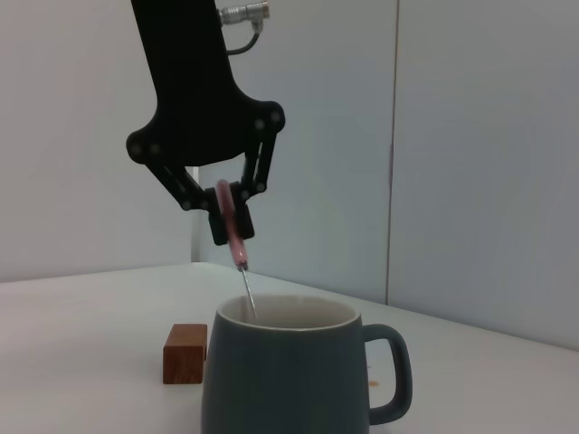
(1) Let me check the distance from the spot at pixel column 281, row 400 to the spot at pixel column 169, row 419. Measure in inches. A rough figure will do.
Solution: about 6 in
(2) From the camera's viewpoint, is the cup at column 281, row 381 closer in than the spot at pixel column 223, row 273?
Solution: yes
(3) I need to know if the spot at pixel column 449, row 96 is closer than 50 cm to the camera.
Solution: no
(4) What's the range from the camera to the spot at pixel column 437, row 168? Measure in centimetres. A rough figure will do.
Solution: about 66 cm
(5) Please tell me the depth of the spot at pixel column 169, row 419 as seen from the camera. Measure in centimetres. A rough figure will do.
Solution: about 37 cm
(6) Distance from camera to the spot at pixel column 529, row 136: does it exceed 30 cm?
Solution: yes
